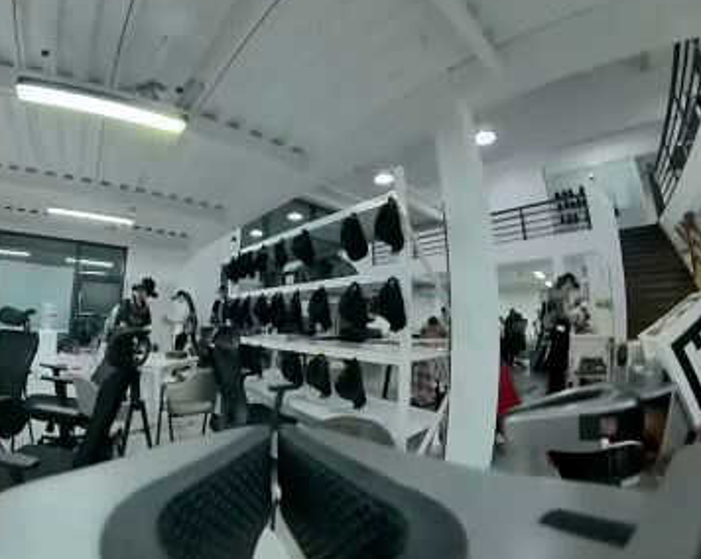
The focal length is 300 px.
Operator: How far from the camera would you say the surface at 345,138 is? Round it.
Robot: 2.6 m
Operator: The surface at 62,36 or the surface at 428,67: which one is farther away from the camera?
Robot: the surface at 428,67
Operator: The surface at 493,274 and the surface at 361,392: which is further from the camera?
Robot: the surface at 493,274
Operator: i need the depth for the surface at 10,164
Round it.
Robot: 1.9 m
